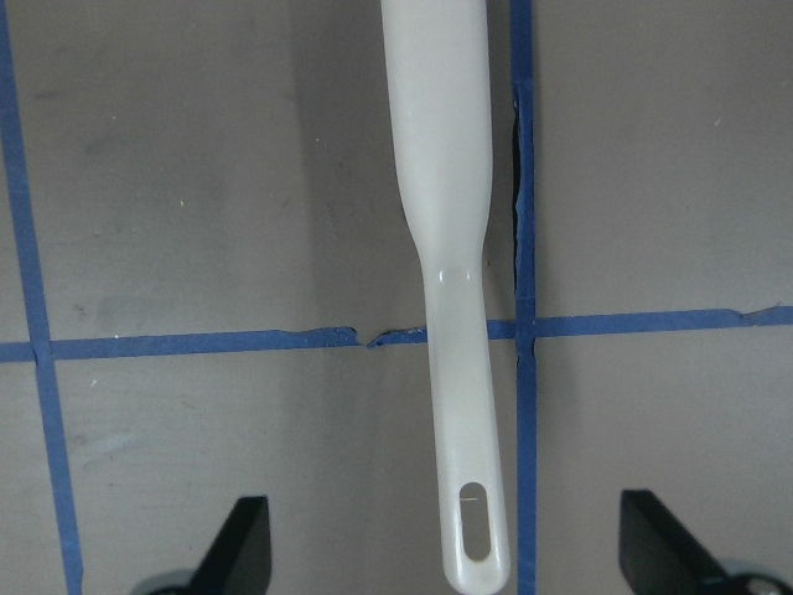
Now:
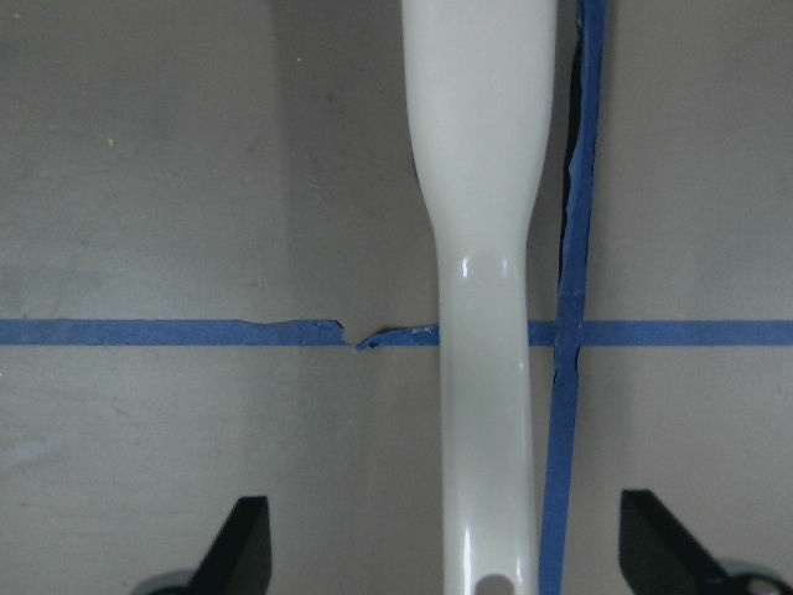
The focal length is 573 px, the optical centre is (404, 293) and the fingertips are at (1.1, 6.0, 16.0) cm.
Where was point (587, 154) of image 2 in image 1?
[528, 196]
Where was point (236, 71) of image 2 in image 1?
[272, 149]
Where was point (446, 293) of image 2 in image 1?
[431, 297]
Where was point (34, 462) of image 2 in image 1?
[120, 450]
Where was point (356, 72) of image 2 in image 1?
[359, 147]
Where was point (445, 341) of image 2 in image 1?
[430, 338]
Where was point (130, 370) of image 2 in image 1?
[196, 372]
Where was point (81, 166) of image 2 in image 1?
[159, 222]
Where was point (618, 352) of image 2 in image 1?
[564, 341]
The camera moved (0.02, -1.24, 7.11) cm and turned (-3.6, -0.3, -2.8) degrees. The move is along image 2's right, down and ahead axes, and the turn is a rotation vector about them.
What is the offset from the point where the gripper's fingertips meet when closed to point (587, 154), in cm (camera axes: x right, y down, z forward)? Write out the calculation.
Match in image 1: (528, 196)
Lens distortion: small
With the camera's turn undone = (528, 196) rotated by (3.6, 0.3, 2.8) degrees = (538, 165)
Shift in x = 538 - 587 = -49 px
Pixels from centre = 538 - 404 = 134 px
Depth = (focal length * move right - pixels from centre * move ahead) / shift = (573 * 0.02 - 134 * 7.11) / (-49) = (11.46 - 952.74) / (-49) = -941.28 / (-49) = 19.2 cm
Right of the camera = (x - centre x) * depth / focal length = (587 - 404) * 19.2 / 573 = 6.1 cm
Down from the camera = (y - centre y) * depth / focal length = (154 - 293) * 19.2 / 573 = -4.7 cm
From the fingertips = (right, down, depth) - fingertips = (6.1, -4.7, 19.2) - (1.1, 6.0, 16.0) = (5.0, -10.7, 3.2) cm
Between the fingers? no
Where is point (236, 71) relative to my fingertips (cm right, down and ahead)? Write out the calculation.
Match in image 1: (272, 149)
Lens distortion: small
With the camera's turn undone = (272, 149) rotated by (3.6, 0.3, 2.8) degrees = (281, 104)
Shift in x = 281 - 236 = 45 px
Pixels from centre = 281 - 404 = -123 px
Depth = (focal length * move right - pixels from centre * move ahead) / shift = (573 * 0.02 - (-123) * 7.11) / 45 = (11.46 - (-874.53)) / 45 = 885.99 / 45 = 19.7 cm
Right of the camera = (x - centre x) * depth / focal length = (236 - 404) * 19.7 / 573 = -5.8 cm
Down from the camera = (y - centre y) * depth / focal length = (71 - 293) * 19.7 / 573 = -7.6 cm
From the fingertips = (right, down, depth) - fingertips = (-5.8, -7.6, 19.7) - (1.1, 6.0, 16.0) = (-6.9, -13.6, 3.7) cm
Between the fingers? no
